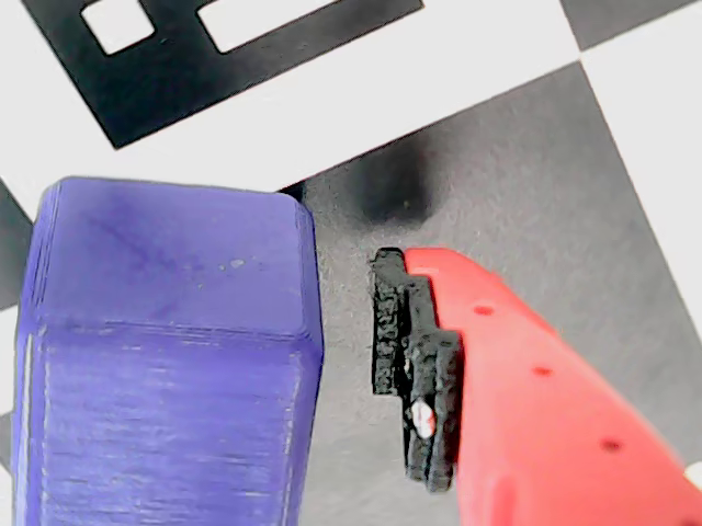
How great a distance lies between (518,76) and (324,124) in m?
0.03

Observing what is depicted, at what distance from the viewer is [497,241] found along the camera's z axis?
0.13 meters

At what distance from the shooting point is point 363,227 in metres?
0.12

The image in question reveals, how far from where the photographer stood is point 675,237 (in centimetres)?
13.3

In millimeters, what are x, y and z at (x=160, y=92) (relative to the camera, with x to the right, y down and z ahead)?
(-33, -26, 109)

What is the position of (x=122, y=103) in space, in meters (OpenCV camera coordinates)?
(-0.039, -0.024, 0.109)

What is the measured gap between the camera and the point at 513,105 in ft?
0.38

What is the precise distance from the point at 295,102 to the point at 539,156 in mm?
42

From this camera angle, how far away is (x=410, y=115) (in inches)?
4.55

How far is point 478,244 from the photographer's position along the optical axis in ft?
0.42

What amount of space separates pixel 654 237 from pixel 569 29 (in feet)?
0.14

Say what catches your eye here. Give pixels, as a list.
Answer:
- cube (165,362)

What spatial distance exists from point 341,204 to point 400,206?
0.033ft

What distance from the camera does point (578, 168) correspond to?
0.406 feet

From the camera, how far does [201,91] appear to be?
0.360ft
